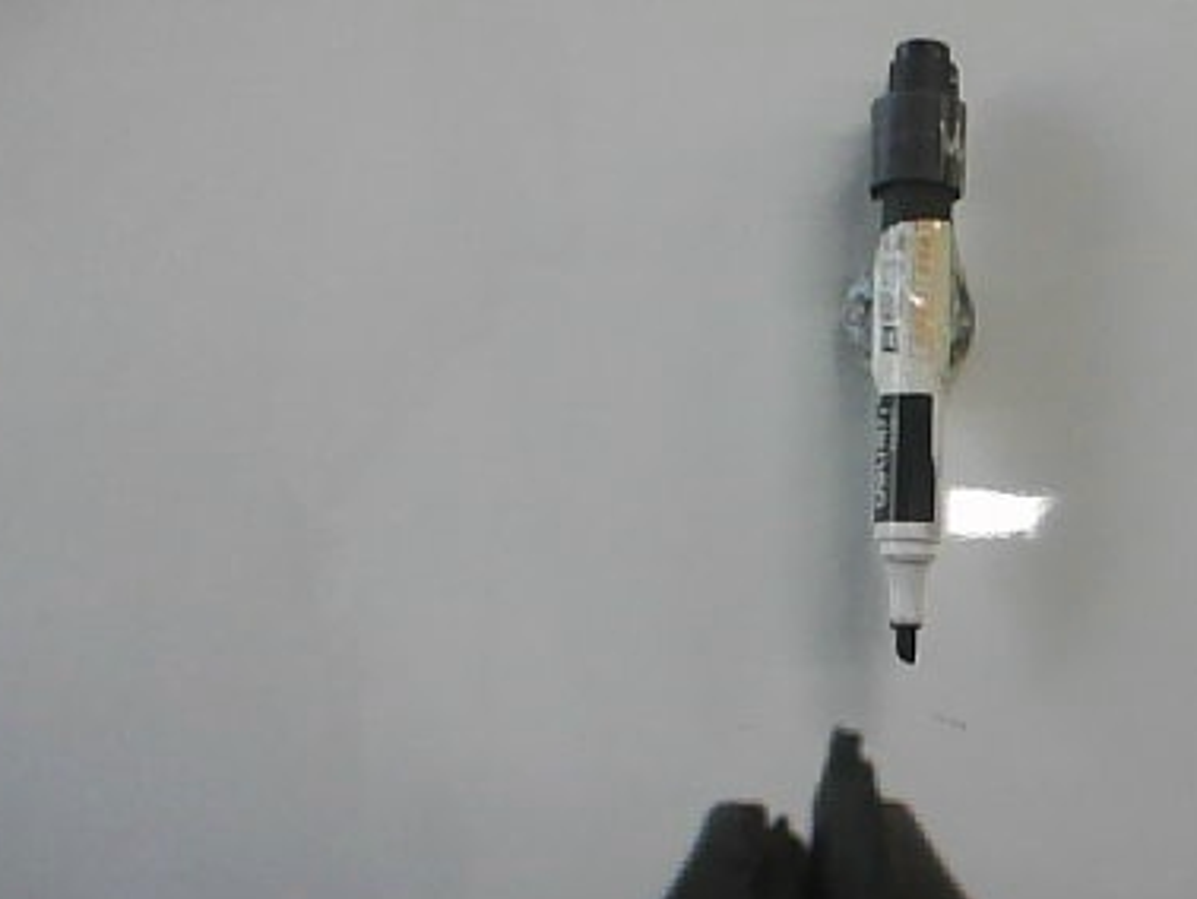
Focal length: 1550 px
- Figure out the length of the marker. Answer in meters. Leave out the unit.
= 0.139
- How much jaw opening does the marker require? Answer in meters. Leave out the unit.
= 0.018
